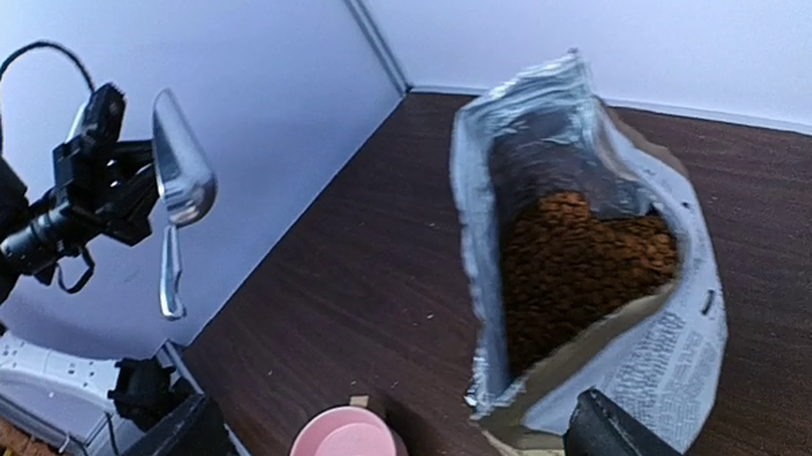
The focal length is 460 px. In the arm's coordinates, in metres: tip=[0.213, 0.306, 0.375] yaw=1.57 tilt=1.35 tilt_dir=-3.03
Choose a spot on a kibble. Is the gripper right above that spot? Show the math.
Kibble: at (574, 265)
Spot straight below the gripper: below the picture
Gap right in the picture ~ 0.054 m
Gap up in the picture ~ 0.148 m
Picture right, in the arm's axes = (cos(yaw), sin(yaw)) = (cos(1.57), sin(1.57)) = (0.001, 1.000)
Picture up, in the arm's axes = (-sin(yaw), cos(yaw)) = (-1.000, 0.001)
Move = gap right * picture right + gap up * picture up = 0.054 * (0.001, 1.000) + 0.148 * (-1.000, 0.001) = (-0.148, 0.054) m
Goal = tip + move = (0.213, 0.306) + (-0.148, 0.054) = (0.065, 0.360) m
Length of the move = sqrt((-0.148)**2 + 0.054**2) = 0.158 m
Lined up (within 0.02 m)? 0.158 >= 0.02, so no
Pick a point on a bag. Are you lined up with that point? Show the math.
Bag: at (537, 135)
Spot straight below the gripper: below the picture
Gap right in the picture ~ 0.061 m
Gap up in the picture ~ 0.204 m
Picture right, in the arm's axes = (cos(yaw), sin(yaw)) = (cos(1.57), sin(1.57)) = (0.001, 1.000)
Picture up, in the arm's axes = (-sin(yaw), cos(yaw)) = (-1.000, 0.001)
Move = gap right * picture right + gap up * picture up = 0.061 * (0.001, 1.000) + 0.204 * (-1.000, 0.001) = (-0.204, 0.061) m
Goal = tip + move = (0.213, 0.306) + (-0.204, 0.061) = (0.009, 0.367) m
Length of the move = sqrt((-0.204)**2 + 0.061**2) = 0.213 m
Lined up (within 0.02 m)? 0.213 >= 0.02, so no
